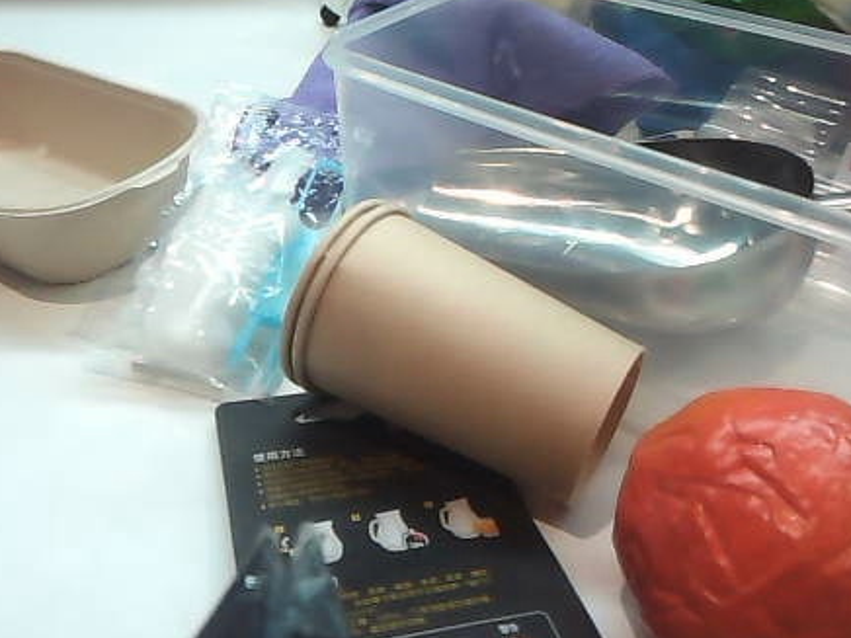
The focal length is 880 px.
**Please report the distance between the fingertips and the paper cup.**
6.7 in

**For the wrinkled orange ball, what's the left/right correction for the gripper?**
3.8 in right

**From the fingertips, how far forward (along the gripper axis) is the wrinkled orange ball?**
2.9 in

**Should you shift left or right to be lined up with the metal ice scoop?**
right

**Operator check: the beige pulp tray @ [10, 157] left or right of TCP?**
left

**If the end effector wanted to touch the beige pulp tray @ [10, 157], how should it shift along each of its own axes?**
7.2 in left, 4.5 in down, 13.9 in forward

